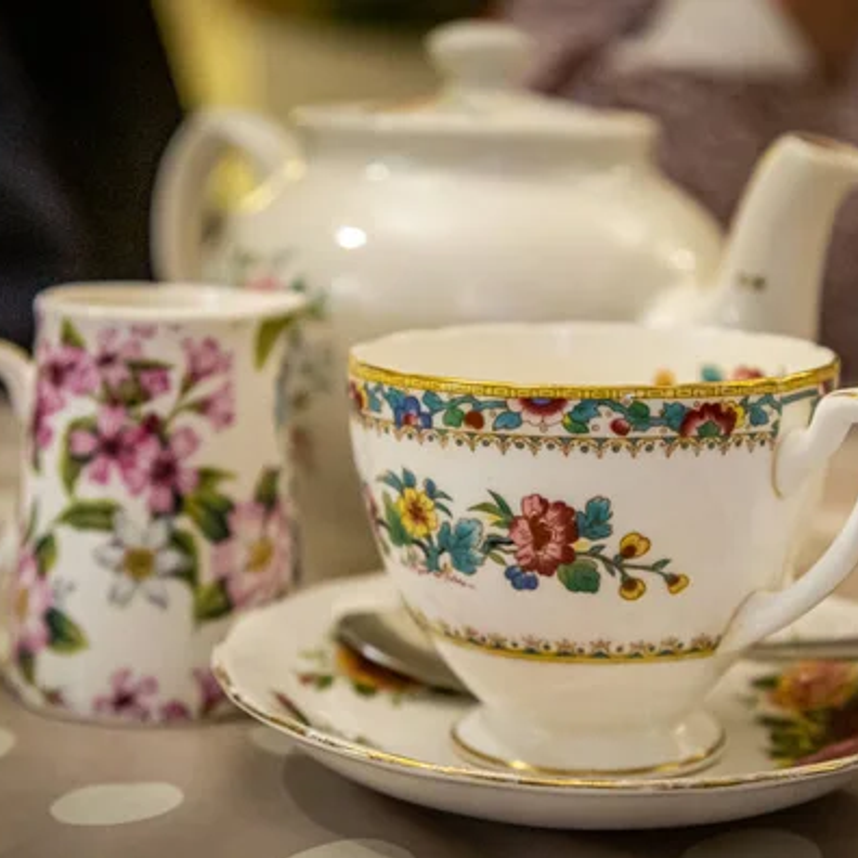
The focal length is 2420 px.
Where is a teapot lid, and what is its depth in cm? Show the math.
Position in the image: (482, 98)
Endpoints: (295, 111), (651, 120)
Size in the image = sqrt((651 - 295)^2 + (120 - 111)^2) = 356 px
Actual size: about 9.2 cm
Depth = focal length * actual size / size in the image = 2420 * 9.2 / 356 = 62.5 cm
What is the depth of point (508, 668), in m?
0.47
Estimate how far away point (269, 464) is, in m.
0.54
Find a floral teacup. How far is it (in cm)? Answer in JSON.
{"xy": [605, 518], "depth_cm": 45.2}
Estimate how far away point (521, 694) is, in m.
0.47
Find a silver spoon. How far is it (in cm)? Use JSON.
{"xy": [434, 670], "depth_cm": 51.8}
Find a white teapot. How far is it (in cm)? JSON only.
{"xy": [477, 237], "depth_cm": 58.5}
